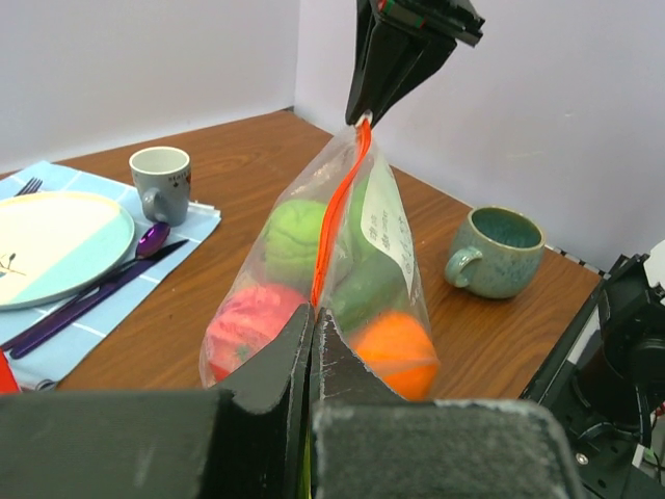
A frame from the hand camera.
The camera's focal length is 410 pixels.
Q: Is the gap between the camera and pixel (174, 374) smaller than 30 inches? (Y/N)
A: Y.
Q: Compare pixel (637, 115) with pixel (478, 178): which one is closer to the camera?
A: Pixel (637, 115).
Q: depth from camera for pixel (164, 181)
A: 18.7 inches.
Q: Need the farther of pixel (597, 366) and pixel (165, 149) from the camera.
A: Pixel (165, 149).
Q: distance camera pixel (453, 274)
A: 18.1 inches.
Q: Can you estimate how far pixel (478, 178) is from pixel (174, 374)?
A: 22.9 inches.
